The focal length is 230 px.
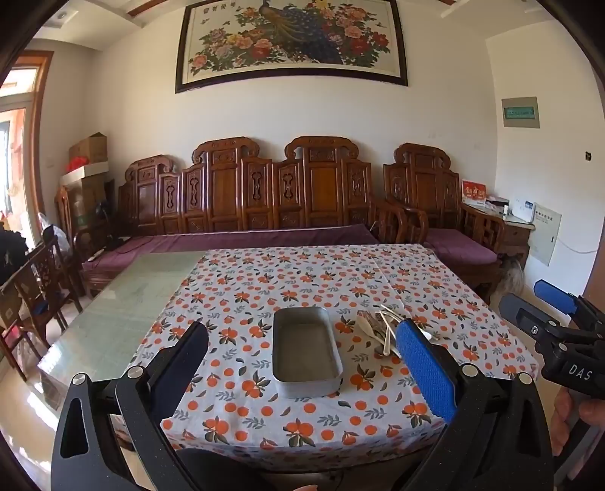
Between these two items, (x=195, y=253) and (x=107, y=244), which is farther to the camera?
(x=107, y=244)

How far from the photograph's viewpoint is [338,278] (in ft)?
2.49

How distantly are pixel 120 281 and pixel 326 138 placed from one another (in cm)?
151.8

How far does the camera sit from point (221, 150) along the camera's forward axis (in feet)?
4.93

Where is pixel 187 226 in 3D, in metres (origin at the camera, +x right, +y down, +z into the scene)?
(-0.875, -0.232, 1.617)

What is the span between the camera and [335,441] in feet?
0.92

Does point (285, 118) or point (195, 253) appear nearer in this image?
point (195, 253)

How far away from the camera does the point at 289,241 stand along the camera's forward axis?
1382 millimetres

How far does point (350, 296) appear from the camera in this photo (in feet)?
2.16

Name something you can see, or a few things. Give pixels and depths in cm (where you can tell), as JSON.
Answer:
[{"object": "glass-topped table", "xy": [125, 298]}, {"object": "grey rectangular metal tray", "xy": [307, 351], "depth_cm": 47.2}, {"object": "orange-print tablecloth", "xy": [265, 287], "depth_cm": 71.3}]

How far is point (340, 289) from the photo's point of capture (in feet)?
2.30

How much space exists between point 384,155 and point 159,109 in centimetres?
185.8

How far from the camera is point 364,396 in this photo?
1.180 feet

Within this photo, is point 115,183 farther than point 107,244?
Yes

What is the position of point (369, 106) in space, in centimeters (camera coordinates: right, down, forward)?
(50.3, -112.8, 142.0)

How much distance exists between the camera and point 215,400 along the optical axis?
34.7 centimetres

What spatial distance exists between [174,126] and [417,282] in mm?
1943

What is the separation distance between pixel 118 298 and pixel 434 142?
2.21 metres
